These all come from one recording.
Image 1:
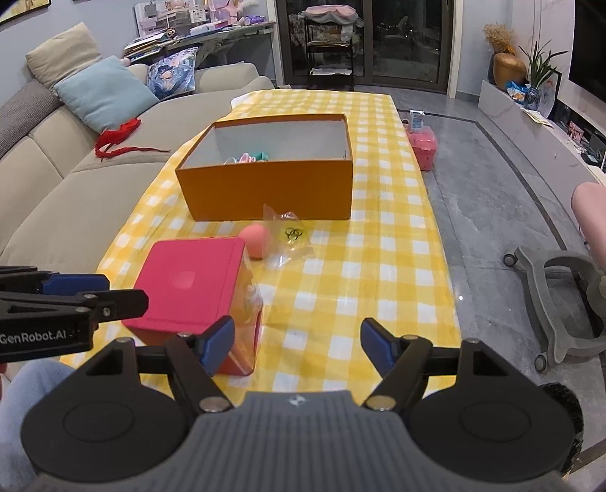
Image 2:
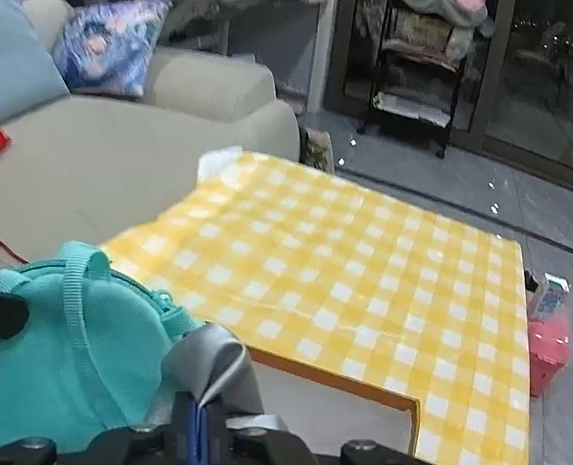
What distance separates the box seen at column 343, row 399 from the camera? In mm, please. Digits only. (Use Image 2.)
417
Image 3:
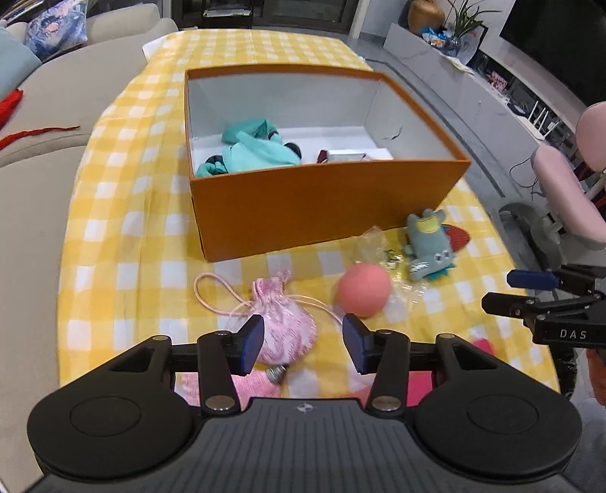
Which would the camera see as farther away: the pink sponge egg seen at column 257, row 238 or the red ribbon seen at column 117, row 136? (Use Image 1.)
red ribbon
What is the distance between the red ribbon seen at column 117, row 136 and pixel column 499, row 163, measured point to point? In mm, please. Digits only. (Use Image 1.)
1950
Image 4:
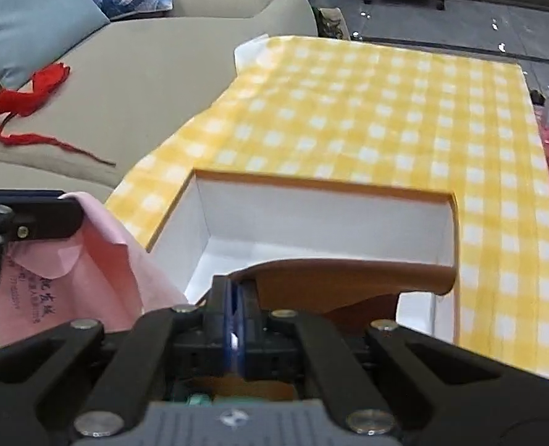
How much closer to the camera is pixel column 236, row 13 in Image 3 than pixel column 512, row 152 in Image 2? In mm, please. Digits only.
885
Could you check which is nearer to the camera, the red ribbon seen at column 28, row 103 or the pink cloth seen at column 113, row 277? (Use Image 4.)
pink cloth
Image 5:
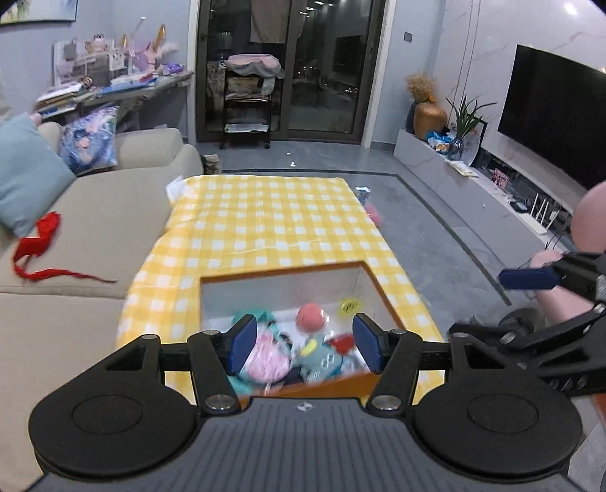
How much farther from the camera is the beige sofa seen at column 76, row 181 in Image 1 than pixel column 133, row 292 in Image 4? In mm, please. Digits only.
539
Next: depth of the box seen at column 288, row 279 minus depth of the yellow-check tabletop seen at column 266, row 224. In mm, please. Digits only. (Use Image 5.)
-272
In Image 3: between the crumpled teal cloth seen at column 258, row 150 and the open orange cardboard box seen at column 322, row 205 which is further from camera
crumpled teal cloth
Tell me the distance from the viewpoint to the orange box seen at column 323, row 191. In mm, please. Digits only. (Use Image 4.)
498
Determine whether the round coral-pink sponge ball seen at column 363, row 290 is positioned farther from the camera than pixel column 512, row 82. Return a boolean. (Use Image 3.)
False
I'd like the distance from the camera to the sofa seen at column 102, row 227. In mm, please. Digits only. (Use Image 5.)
671
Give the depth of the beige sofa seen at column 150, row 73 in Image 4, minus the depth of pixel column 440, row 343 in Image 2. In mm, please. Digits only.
338
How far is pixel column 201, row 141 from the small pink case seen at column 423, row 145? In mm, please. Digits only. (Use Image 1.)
1059
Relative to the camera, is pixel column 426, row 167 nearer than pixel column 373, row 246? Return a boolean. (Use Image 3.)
True
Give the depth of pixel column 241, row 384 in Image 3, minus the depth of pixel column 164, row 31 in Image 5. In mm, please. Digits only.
-1369
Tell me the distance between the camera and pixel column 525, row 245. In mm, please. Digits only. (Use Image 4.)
540
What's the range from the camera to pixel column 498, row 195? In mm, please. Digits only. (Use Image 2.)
2127
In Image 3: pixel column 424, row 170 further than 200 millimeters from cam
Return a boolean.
True
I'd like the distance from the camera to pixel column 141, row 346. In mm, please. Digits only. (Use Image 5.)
84
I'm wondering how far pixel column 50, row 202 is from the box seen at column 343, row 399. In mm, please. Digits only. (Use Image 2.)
606
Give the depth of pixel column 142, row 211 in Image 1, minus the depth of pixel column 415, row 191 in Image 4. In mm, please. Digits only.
82
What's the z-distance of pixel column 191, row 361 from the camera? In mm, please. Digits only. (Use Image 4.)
93
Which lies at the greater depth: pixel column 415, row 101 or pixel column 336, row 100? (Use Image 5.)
pixel column 336, row 100
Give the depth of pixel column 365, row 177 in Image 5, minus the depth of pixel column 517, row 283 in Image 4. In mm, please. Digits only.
1601
